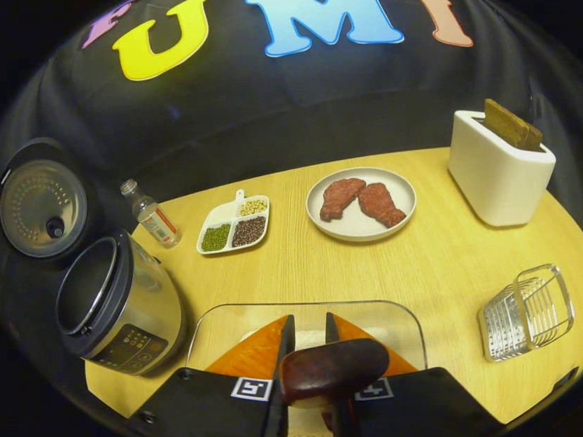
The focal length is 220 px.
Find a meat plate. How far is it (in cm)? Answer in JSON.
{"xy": [354, 228], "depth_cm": 36.7}
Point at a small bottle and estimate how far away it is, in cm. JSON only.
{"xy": [152, 218], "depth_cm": 38.2}
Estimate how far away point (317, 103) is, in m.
0.465
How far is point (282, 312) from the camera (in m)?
0.283
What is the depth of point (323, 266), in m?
0.335
